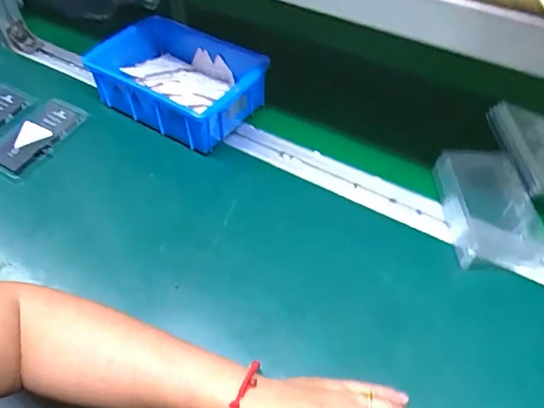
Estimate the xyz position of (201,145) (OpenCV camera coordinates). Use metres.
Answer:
(-0.084, -0.068, 0.572)

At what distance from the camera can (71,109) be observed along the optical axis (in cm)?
63.0

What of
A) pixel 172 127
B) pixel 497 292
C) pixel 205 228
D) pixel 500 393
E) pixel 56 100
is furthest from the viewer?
pixel 56 100

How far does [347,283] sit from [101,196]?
0.982 feet

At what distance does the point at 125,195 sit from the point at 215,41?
230 millimetres

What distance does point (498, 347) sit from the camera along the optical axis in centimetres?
42.7

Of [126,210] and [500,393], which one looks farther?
[126,210]

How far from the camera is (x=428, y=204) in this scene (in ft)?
1.724

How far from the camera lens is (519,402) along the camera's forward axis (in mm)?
403

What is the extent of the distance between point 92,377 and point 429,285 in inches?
12.31

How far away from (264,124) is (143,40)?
0.220m

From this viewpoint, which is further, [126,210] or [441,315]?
[126,210]

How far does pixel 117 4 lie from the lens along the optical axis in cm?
82.1

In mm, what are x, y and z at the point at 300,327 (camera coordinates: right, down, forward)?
(27, 118, 453)

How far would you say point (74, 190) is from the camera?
559mm

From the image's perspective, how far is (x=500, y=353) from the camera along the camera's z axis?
1.395ft

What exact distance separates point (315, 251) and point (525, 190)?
0.214m

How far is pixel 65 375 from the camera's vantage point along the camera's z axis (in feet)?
1.184

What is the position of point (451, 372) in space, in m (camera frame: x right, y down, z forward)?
(0.160, 0.152, 0.427)

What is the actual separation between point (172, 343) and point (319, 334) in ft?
0.469

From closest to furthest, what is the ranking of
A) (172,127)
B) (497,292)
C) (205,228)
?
(497,292), (205,228), (172,127)

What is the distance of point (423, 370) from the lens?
43.1 centimetres

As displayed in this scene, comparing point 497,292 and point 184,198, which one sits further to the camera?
point 184,198
